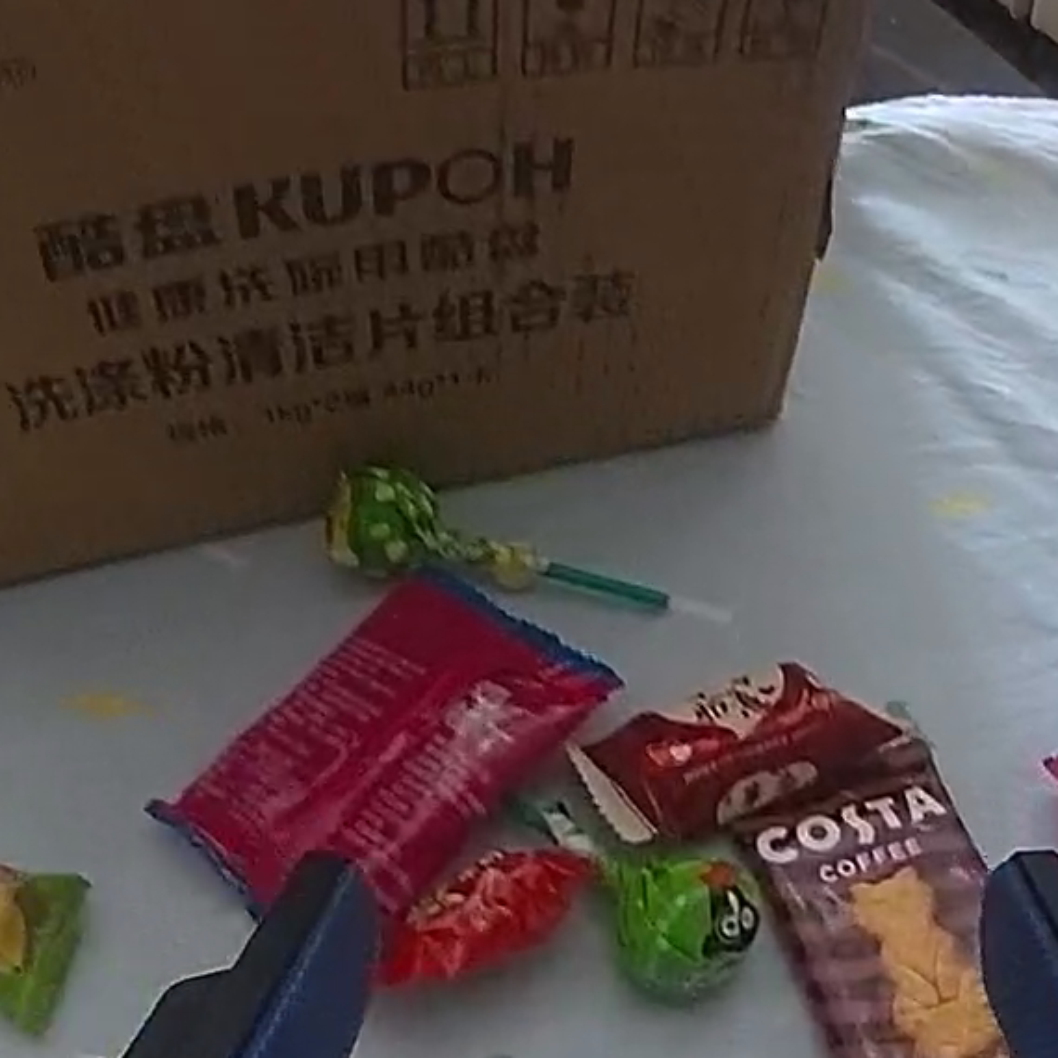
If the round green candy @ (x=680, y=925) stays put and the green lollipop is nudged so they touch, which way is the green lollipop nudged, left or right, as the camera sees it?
Right

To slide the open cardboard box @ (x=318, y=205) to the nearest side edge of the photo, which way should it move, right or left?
Left

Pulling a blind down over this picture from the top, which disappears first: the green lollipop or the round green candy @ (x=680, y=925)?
The green lollipop

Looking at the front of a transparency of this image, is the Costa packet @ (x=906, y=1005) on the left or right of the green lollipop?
Right

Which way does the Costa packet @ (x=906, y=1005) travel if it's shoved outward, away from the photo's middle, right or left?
Right

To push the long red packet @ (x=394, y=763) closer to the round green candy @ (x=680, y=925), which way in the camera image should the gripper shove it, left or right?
Right

